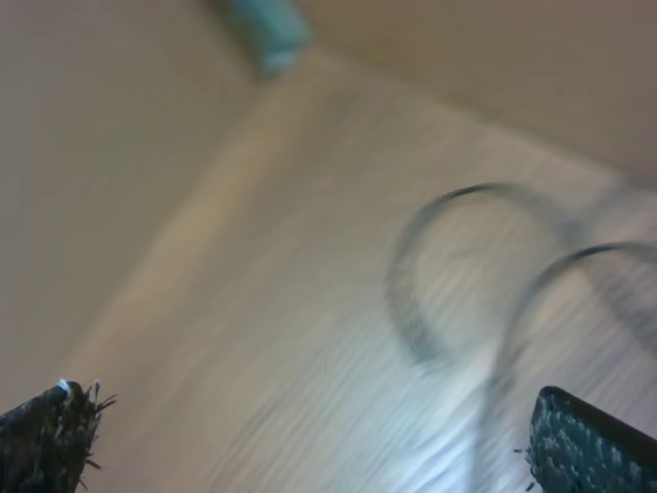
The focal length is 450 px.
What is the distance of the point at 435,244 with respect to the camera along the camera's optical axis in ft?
1.26

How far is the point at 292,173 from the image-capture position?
47.4cm

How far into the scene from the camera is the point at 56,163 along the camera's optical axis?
412 millimetres

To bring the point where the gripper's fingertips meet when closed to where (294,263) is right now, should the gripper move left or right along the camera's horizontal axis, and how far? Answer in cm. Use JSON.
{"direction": "left", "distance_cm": 3.1}

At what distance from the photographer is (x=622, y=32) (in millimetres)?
247

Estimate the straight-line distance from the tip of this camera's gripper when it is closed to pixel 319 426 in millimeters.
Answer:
306

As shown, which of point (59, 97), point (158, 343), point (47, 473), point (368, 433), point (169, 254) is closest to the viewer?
point (47, 473)

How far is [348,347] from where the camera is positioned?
0.39 metres

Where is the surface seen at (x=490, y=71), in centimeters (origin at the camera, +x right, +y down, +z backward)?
(13.1, -14.1, -35.9)

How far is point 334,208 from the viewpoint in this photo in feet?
1.44

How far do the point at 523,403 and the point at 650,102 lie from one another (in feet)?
0.70

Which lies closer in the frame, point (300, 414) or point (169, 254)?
point (300, 414)

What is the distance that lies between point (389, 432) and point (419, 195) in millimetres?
203

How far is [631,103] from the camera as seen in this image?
0.29m

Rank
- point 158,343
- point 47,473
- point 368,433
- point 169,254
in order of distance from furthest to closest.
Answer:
point 169,254
point 158,343
point 368,433
point 47,473

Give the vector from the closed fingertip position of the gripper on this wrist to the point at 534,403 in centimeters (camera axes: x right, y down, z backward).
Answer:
(14.8, 7.7, -22.3)

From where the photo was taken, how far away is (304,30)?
522 millimetres

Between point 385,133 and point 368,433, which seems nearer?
point 368,433

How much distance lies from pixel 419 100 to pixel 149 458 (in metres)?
0.44

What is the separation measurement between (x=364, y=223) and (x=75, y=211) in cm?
29.6

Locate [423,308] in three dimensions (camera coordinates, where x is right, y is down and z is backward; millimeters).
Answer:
(79, 52, -371)

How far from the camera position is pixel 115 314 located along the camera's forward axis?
520mm

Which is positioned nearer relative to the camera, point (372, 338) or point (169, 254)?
point (372, 338)

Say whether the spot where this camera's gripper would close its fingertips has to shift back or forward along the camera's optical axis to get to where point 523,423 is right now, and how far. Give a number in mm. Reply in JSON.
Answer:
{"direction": "forward", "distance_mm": 221}

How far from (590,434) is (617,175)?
0.33 m

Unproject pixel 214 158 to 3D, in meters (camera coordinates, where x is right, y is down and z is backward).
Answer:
(-0.138, -0.106, -0.532)

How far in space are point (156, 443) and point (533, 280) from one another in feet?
1.26
